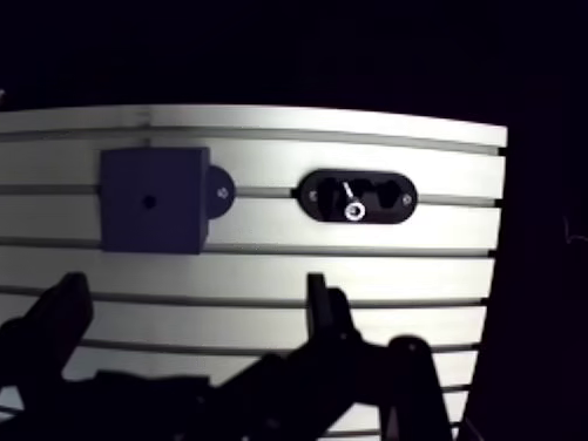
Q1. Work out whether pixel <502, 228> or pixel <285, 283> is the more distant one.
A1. Pixel <502, 228>

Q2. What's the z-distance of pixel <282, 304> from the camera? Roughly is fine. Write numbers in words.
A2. Four hundred seven millimetres

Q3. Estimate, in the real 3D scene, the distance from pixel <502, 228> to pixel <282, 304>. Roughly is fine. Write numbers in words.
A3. One thousand two hundred sixty-two millimetres

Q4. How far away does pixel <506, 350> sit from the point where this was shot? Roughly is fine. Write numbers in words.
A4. One thousand five hundred seventeen millimetres

